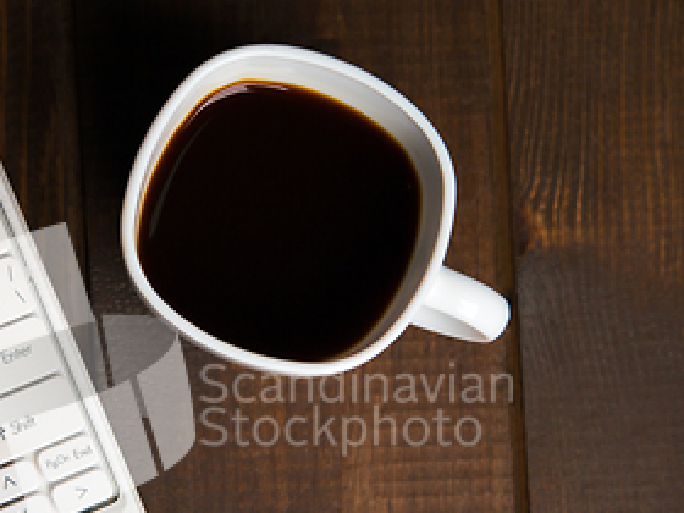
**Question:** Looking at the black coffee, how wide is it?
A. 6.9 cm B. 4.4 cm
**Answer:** A.

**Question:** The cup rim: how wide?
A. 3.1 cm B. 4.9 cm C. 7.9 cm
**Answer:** C.

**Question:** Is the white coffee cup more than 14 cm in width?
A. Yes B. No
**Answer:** B.

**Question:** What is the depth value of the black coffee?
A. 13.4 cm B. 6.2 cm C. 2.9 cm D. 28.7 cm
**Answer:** D.

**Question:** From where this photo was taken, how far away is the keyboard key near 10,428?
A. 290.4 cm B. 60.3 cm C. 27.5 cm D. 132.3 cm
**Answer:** C.

